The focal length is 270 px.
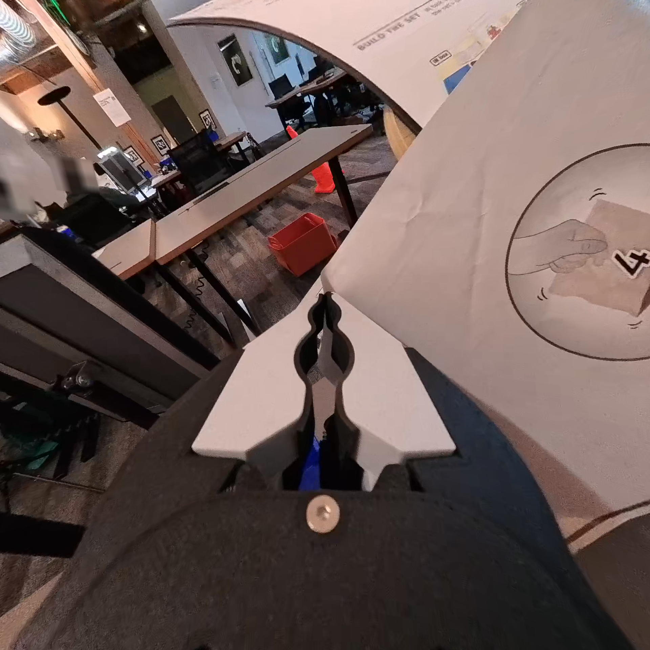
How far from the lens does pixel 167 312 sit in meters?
2.59

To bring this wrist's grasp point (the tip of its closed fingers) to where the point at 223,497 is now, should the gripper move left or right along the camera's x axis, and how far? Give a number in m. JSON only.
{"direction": "left", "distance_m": 0.019}

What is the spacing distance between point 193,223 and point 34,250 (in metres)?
1.29

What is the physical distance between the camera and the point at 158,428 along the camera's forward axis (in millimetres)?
68

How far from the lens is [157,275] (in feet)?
10.95

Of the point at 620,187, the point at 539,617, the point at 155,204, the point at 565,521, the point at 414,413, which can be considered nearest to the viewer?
the point at 539,617

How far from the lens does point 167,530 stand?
4.7 centimetres

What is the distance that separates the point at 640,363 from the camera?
11.1 centimetres

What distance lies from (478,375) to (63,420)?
241.7 cm

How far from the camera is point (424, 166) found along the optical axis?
116 mm

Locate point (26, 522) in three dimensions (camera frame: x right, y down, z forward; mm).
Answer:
(-507, 336, 463)

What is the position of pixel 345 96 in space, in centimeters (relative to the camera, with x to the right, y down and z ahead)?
(30.3, -343.7, 410.5)

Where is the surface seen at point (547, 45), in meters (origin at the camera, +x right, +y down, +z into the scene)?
(0.082, -0.103, 0.100)

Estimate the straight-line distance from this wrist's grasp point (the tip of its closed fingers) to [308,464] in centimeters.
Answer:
24.6

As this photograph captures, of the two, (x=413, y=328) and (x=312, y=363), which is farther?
(x=413, y=328)

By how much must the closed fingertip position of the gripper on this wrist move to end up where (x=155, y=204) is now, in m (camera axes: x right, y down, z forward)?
(-1.903, -1.335, 2.918)

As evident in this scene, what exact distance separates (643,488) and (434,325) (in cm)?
11.6

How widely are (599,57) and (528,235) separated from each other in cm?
6.2

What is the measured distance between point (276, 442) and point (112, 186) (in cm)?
371.9

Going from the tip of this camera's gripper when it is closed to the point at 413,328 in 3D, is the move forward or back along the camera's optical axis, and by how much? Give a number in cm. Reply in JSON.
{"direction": "back", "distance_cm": 2.2}

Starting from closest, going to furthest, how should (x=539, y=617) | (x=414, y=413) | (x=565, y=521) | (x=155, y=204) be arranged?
1. (x=539, y=617)
2. (x=414, y=413)
3. (x=565, y=521)
4. (x=155, y=204)

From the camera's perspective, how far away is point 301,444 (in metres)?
0.07

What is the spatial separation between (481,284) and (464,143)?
0.189 ft

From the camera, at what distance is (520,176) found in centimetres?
10.9

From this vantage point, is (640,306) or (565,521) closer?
(640,306)

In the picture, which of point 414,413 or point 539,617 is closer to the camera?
point 539,617

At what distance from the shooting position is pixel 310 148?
58.77 inches
